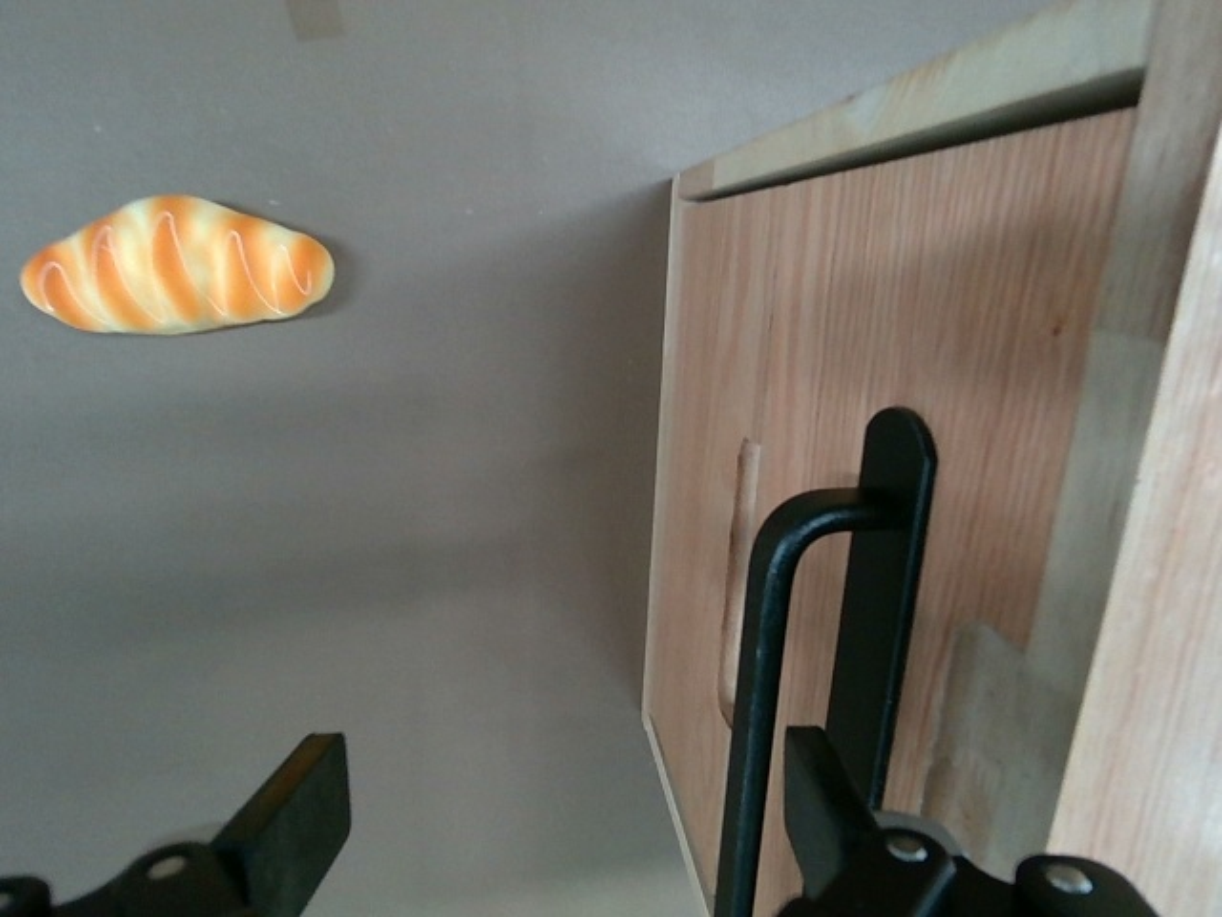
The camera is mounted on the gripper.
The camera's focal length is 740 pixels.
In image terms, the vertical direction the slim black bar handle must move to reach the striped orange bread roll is up.
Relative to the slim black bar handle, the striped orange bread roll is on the left in the image.
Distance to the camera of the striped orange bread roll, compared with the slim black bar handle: farther.
